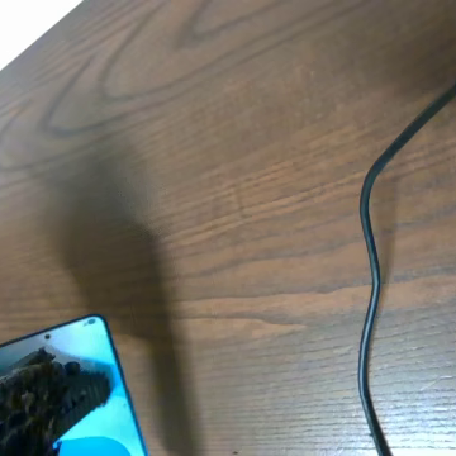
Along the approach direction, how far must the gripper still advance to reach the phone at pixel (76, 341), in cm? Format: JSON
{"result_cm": 14.5}
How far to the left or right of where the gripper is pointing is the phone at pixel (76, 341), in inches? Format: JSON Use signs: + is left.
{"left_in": 4.6}
